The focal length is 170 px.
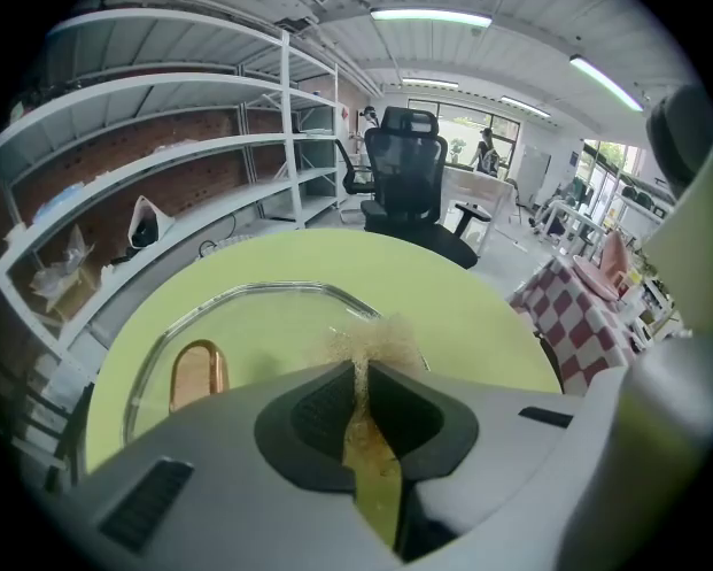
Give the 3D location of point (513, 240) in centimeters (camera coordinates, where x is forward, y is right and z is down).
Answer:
(208.0, 242.7, -66.6)

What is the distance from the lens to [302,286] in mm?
214

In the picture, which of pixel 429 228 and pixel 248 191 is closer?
pixel 429 228

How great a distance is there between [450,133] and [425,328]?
5958mm

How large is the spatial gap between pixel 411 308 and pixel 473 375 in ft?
0.323

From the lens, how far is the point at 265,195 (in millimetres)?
1204

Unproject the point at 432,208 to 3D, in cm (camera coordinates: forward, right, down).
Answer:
(101.1, 49.1, -49.6)

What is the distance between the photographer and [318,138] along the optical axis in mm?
1497

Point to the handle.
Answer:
(196, 375)

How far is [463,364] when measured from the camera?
149 mm

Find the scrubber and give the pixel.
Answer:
[372, 338]

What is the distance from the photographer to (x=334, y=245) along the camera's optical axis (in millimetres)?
301

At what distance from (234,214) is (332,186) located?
145.4 centimetres

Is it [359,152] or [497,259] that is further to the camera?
[359,152]

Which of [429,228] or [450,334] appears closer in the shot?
[450,334]

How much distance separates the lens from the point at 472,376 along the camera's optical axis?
0.457ft

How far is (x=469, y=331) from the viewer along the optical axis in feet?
0.577

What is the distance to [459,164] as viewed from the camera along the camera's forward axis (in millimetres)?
1378

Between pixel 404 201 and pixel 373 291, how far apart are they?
95.9cm
